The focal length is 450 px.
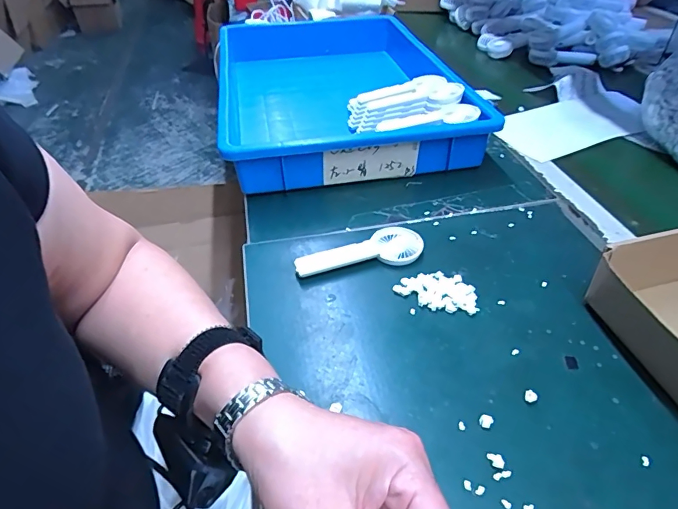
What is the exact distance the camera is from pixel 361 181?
61.8cm

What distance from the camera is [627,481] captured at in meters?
0.316

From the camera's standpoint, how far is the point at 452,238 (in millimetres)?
527

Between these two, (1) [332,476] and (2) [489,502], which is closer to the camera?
(1) [332,476]

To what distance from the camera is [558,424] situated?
1.142 ft

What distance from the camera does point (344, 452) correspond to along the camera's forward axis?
21.2cm

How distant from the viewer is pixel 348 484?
209mm

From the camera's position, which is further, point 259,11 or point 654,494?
point 259,11

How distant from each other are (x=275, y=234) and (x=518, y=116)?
532 mm

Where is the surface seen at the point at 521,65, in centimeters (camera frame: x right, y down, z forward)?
(43.3, -44.9, 105.0)

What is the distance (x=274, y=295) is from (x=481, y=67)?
906 mm

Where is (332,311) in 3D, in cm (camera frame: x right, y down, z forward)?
(-0.6, 5.6, 44.5)

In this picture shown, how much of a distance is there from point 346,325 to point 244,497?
0.556 ft

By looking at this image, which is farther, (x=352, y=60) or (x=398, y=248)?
(x=352, y=60)

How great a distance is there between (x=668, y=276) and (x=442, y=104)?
1.231 ft

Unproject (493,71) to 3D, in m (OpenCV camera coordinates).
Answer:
(0.378, -0.447, 1.082)

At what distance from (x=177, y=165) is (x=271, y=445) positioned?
7.583 feet

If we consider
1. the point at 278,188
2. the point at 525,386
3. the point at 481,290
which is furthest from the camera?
the point at 278,188

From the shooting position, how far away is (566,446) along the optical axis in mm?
335

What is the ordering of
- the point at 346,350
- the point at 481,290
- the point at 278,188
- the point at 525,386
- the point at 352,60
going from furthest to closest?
1. the point at 352,60
2. the point at 278,188
3. the point at 481,290
4. the point at 346,350
5. the point at 525,386

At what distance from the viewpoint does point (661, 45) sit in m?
0.950

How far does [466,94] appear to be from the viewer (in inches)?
25.80

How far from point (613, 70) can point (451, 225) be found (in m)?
0.783
